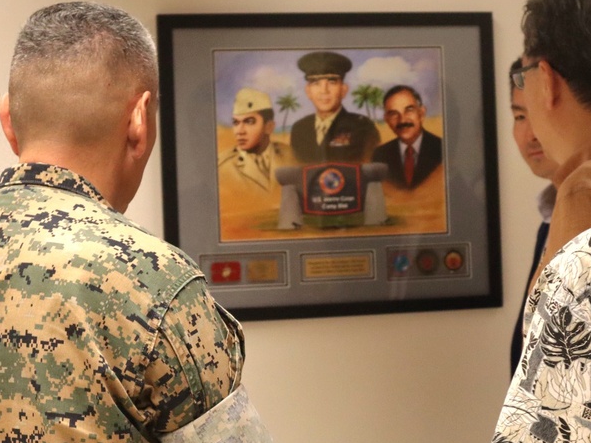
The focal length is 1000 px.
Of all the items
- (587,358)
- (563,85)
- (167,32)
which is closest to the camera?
(587,358)

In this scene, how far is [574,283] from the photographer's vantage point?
117cm

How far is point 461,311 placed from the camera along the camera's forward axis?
10.1 ft

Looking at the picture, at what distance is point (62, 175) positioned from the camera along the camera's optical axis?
1448 millimetres

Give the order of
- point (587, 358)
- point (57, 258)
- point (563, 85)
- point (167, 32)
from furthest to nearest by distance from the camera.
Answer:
1. point (167, 32)
2. point (563, 85)
3. point (57, 258)
4. point (587, 358)

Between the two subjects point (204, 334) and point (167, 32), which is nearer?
point (204, 334)

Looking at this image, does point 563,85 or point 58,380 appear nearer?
point 58,380

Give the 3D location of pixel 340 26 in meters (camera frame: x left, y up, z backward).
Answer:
(-0.13, 0.58, -2.99)

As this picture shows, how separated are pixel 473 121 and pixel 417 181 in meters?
0.26

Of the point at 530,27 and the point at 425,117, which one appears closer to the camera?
the point at 530,27

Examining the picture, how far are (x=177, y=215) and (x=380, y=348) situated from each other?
73cm

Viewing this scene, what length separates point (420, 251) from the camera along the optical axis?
3027mm

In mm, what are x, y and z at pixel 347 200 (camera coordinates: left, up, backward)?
(-156, 63, -2995)

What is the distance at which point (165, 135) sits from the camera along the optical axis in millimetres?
2905

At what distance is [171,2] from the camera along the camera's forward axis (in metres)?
2.93

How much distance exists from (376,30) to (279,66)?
318 millimetres

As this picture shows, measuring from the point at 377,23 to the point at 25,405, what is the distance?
1.97 metres

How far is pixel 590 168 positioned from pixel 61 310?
3.09ft

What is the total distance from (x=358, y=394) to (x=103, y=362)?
1800mm

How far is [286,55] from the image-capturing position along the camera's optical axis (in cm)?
296

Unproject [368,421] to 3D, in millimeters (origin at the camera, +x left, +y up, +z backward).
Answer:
(-222, -608, -3024)

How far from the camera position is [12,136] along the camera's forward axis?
1545 millimetres

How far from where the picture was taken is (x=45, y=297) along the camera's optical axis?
1.33 metres
